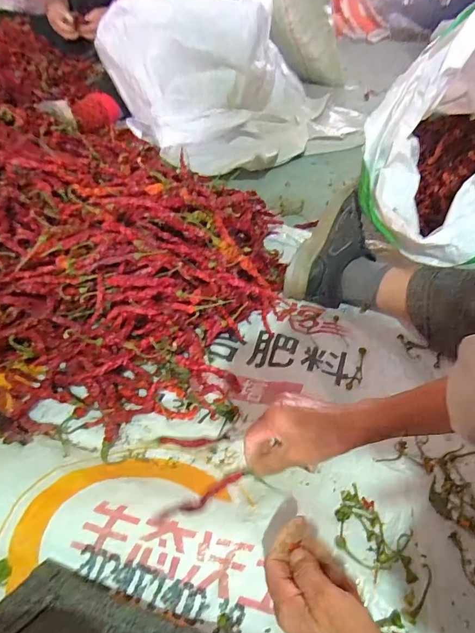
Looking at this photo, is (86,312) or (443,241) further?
(86,312)

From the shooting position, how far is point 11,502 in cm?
39.9

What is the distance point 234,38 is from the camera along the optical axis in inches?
40.37

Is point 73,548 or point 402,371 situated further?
point 402,371

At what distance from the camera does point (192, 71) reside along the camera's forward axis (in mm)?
1079

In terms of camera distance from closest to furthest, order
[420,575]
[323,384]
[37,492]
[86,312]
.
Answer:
[420,575] → [37,492] → [323,384] → [86,312]

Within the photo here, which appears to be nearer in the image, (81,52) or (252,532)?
(252,532)

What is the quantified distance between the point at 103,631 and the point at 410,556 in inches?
10.30

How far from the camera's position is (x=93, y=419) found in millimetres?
472

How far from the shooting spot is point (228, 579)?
333 millimetres

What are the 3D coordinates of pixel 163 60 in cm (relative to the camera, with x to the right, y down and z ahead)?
(-15.4, -57.7, 105.3)

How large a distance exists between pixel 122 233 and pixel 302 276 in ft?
0.834

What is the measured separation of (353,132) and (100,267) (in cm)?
93.4

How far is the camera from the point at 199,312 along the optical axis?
56.1 centimetres

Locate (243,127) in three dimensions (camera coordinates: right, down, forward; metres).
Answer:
(0.029, -0.454, 1.078)

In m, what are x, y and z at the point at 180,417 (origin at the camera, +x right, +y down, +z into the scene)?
(-0.062, 0.122, 0.471)

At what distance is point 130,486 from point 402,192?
543 mm

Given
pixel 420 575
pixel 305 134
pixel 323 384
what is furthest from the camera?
pixel 305 134

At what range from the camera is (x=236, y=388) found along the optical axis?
0.508 m

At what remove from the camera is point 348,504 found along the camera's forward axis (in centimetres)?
36.9

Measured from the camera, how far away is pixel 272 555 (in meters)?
0.281

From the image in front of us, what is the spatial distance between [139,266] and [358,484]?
1.234 feet

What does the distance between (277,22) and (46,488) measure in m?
1.648
